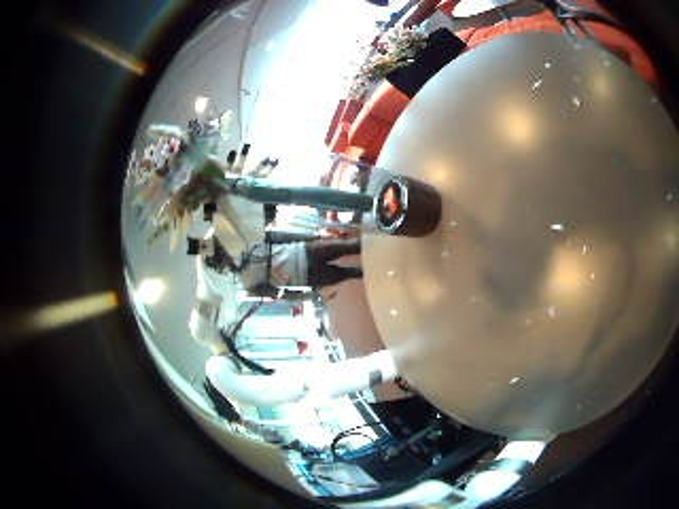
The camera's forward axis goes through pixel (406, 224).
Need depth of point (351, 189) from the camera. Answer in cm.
Somewhere near 20.7 cm.
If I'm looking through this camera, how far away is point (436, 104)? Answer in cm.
35.4 cm or so.
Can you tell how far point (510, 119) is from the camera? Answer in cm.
The depth is 20.8 cm.
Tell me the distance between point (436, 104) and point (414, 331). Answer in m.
I'd say 0.565 m.
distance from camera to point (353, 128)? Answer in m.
Depth: 1.421 m.
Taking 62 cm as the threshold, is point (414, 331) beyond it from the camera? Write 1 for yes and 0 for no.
0
